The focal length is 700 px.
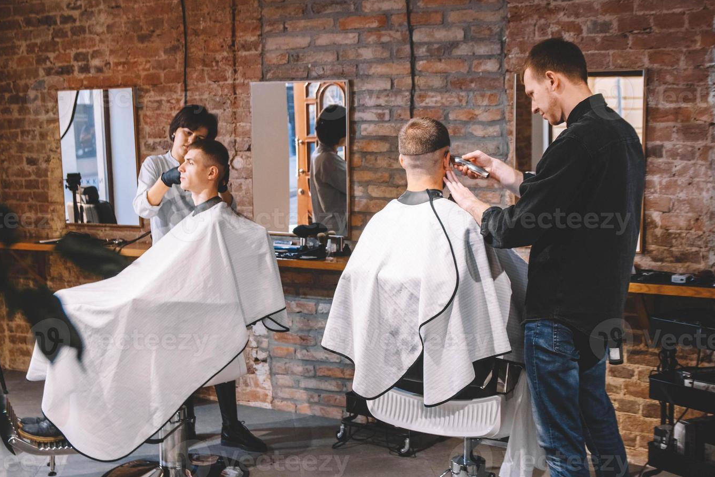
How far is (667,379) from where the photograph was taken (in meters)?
2.71

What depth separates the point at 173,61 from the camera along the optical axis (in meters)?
3.92

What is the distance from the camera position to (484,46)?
10.7 ft

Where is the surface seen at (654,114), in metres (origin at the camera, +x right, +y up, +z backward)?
(1.28, 0.53, -2.97)

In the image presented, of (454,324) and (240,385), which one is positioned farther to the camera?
(240,385)

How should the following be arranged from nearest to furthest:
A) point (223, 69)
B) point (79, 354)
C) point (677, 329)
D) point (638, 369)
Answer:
1. point (79, 354)
2. point (677, 329)
3. point (638, 369)
4. point (223, 69)

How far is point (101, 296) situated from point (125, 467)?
958 mm

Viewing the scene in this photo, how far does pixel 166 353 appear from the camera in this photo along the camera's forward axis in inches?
98.2

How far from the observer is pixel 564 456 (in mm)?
2001

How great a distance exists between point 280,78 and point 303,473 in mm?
1977

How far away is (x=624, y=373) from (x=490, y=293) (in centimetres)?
130

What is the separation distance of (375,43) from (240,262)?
1392mm

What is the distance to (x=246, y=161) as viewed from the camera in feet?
12.5

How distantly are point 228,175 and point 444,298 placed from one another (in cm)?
126

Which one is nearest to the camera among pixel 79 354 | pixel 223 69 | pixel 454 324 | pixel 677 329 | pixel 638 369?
pixel 79 354

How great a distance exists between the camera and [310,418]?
3.71 m

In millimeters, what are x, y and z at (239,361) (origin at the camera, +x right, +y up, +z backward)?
(-465, -484, -2754)

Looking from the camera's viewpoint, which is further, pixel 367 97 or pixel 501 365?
pixel 367 97

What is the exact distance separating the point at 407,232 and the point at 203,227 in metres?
0.86

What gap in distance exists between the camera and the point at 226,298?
263 cm

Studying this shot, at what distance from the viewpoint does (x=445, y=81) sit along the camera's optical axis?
334 centimetres

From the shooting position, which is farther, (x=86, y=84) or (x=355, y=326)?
(x=86, y=84)

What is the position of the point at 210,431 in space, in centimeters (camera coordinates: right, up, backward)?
(-74, -97, -353)
